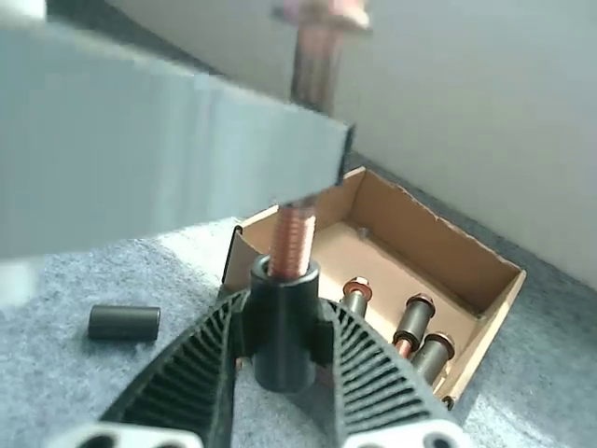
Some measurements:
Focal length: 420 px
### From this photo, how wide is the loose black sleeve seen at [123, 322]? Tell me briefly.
It measures about 1.8 cm.

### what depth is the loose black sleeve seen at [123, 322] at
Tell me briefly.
The depth is 22.4 cm.

